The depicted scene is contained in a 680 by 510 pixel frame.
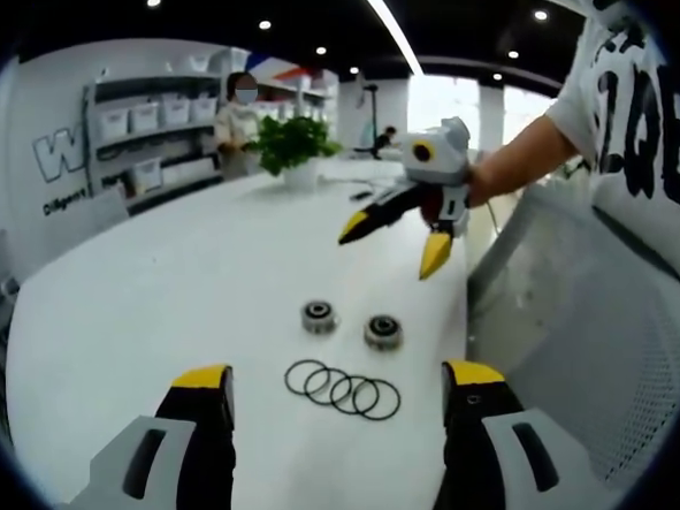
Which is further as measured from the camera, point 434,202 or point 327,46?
point 327,46

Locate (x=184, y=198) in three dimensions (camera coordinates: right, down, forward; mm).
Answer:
(-725, -264, 955)

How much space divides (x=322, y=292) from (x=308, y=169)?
675 millimetres

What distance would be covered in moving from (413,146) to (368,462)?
0.318 m

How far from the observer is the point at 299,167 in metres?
0.870

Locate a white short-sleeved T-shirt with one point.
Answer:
(634,99)

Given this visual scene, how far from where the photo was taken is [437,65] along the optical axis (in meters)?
3.501

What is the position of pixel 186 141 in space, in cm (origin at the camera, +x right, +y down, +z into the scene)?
(-172.2, -128.8, 214.6)

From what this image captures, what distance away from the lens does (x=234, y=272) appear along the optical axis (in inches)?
15.16

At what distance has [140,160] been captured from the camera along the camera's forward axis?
69.42 inches

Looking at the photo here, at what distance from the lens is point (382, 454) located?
0.141 metres

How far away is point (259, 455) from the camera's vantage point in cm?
13.6

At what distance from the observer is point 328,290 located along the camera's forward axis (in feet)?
1.116

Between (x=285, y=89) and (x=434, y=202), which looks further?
(x=285, y=89)

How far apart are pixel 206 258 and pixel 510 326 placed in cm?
51.7

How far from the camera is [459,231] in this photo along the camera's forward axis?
0.238 metres

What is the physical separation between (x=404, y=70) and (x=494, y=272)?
532.3 centimetres

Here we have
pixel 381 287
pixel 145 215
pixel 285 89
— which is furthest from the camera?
pixel 285 89
